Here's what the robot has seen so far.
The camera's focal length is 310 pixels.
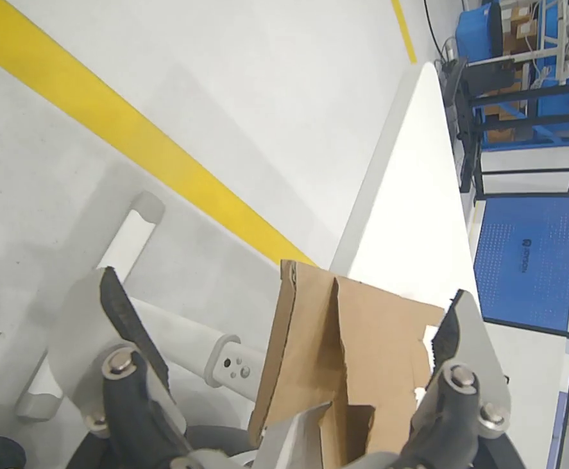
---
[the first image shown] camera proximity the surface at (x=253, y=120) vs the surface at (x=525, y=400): The surface at (x=253, y=120).
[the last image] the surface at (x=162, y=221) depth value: 73.0 centimetres.
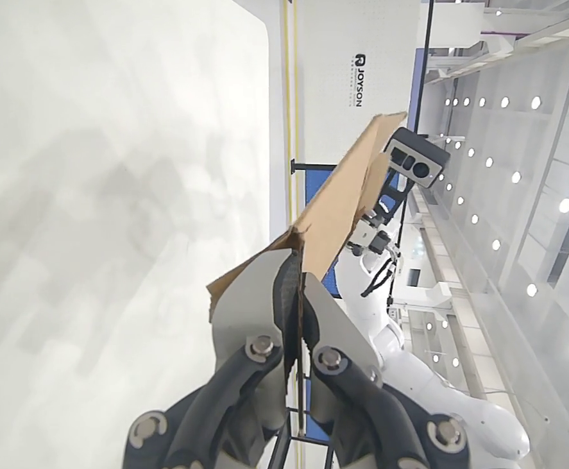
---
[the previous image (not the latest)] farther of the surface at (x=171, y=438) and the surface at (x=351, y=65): The surface at (x=351, y=65).
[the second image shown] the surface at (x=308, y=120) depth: 307.7 centimetres.
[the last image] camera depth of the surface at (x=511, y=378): 423.9 centimetres.
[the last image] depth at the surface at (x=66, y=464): 22.2 centimetres.
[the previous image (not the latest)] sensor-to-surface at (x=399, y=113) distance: 23.6 centimetres.
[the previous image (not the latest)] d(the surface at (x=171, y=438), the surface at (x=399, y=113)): 24.5 centimetres.
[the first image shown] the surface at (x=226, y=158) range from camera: 87.8 centimetres.
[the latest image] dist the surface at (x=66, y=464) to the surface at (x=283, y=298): 26.8 centimetres.
